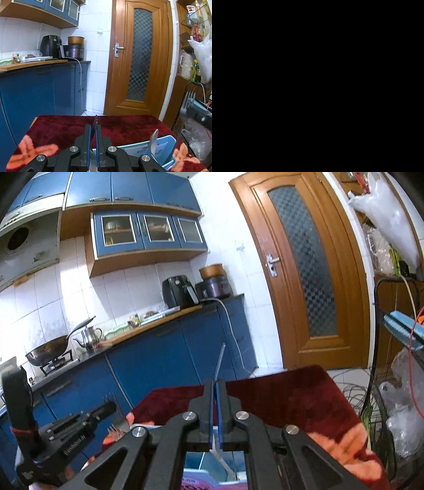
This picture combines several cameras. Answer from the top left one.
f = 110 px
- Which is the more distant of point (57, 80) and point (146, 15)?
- Point (146, 15)
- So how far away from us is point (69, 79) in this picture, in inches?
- 41.5 inches
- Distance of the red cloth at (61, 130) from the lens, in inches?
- 12.4 inches
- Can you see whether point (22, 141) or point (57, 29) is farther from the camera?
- Point (57, 29)
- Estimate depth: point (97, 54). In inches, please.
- 57.3 inches
